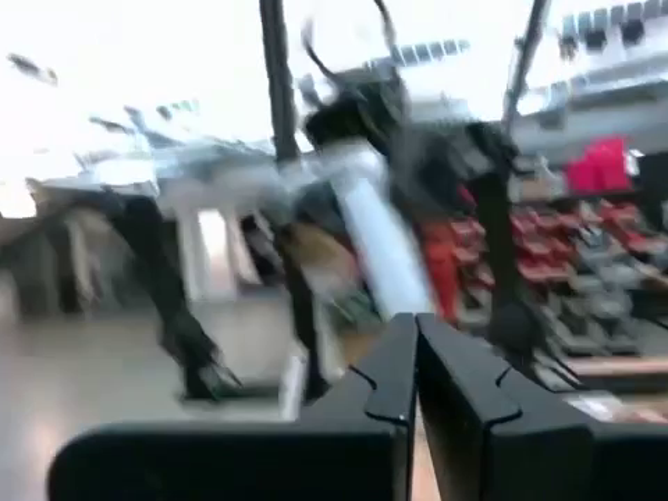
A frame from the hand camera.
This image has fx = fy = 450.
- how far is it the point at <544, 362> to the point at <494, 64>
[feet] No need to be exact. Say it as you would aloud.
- Twelve feet
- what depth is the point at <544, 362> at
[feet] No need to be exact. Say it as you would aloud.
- Two feet
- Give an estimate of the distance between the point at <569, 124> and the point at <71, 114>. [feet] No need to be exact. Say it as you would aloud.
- Fourteen feet
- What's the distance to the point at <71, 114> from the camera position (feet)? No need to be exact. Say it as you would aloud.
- Twelve feet
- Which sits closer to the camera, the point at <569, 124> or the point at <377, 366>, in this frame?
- The point at <377, 366>
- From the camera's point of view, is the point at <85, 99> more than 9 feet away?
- Yes
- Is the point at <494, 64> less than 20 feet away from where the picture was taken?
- Yes
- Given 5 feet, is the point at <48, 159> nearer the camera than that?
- No
